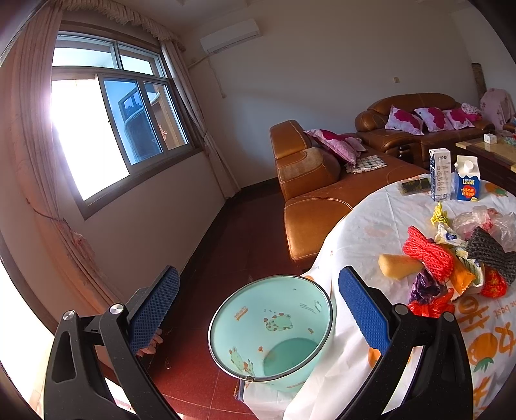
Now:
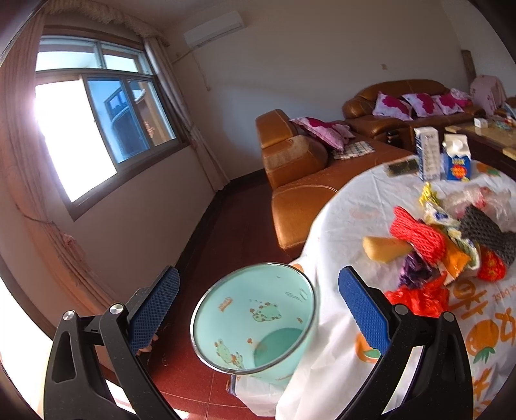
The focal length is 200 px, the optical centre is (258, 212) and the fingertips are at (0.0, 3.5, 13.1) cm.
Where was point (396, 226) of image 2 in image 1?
[409, 245]
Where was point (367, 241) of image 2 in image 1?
[382, 259]
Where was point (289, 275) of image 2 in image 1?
[305, 288]
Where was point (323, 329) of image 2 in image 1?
[339, 340]
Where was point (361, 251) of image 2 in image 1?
[376, 268]
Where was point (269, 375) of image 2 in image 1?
[281, 382]
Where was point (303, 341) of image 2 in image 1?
[319, 350]
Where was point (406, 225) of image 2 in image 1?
[419, 244]
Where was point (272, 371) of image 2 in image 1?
[285, 378]
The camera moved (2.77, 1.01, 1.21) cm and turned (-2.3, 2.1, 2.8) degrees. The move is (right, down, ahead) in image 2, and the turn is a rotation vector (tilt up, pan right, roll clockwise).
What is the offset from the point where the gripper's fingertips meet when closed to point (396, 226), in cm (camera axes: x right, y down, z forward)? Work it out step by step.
In image 1: (409, 245)
Lens distortion: too large to triangulate
Depth ≈ 26.1 cm
Right of the camera ≈ 21.9 cm
Down from the camera ≈ 2.2 cm
From the fingertips = (right, down, depth) - fingertips = (21.9, 2.2, 26.1) - (0.0, 3.5, 13.1) = (21.9, -1.3, 13.0) cm
If I closed now, would that point be between the fingertips? no
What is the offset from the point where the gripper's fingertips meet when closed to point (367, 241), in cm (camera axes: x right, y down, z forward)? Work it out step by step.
In image 1: (382, 259)
Lens distortion: too large to triangulate
Depth ≈ 25.6 cm
Right of the camera ≈ 15.7 cm
Down from the camera ≈ 4.2 cm
From the fingertips = (right, down, depth) - fingertips = (15.7, 4.2, 25.6) - (0.0, 3.5, 13.1) = (15.7, 0.7, 12.5) cm
If I closed now, would that point be between the fingertips? no
